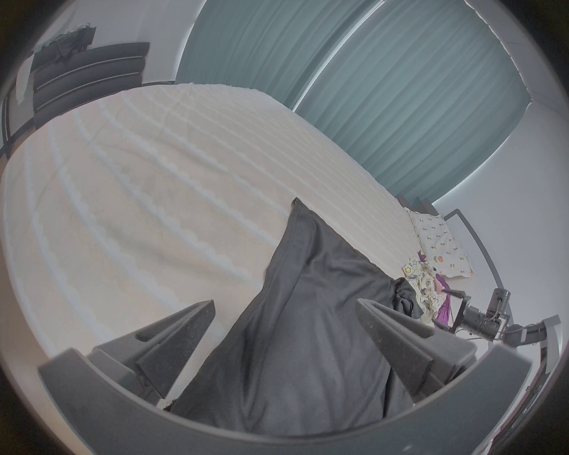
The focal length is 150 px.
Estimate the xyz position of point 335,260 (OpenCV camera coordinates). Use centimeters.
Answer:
(10.1, 6.6, 29.1)

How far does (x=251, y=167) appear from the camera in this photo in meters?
0.325

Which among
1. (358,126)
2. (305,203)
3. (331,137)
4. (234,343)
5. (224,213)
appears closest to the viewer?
(234,343)

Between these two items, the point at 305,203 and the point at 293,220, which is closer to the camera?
the point at 293,220

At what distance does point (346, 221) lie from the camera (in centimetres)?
42.2

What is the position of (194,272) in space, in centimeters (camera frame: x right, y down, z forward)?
(-10.5, 5.3, 16.1)

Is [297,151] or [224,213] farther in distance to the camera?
[297,151]

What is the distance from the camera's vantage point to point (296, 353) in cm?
16.2

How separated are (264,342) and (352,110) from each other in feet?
5.310

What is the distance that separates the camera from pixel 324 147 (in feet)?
2.530

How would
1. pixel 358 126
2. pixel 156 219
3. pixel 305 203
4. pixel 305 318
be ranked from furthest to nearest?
1. pixel 358 126
2. pixel 305 203
3. pixel 305 318
4. pixel 156 219

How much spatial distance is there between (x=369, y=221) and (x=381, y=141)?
117.3 cm

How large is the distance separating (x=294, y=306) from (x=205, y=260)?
13.4 centimetres

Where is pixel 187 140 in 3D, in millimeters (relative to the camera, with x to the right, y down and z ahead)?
(-205, -184, 267)

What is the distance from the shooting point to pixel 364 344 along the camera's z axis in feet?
0.707

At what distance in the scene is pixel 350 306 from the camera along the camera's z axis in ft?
0.818

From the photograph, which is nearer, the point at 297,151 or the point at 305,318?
the point at 305,318

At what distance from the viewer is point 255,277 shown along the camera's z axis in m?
0.200

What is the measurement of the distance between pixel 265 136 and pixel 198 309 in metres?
0.517

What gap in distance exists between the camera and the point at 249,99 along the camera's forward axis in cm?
65.4

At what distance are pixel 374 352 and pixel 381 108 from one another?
1.635 m

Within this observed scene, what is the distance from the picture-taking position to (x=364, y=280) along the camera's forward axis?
31.1cm

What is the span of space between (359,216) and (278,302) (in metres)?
0.426
